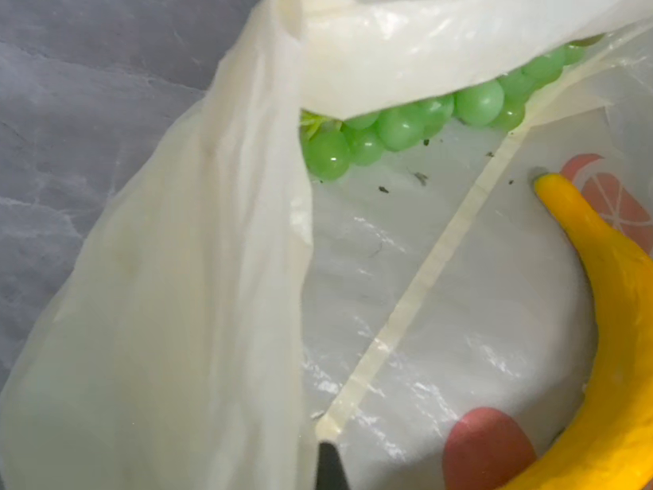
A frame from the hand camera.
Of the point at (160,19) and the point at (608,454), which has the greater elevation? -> point at (608,454)
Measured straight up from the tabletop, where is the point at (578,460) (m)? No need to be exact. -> 0.03
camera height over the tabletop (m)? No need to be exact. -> 0.18
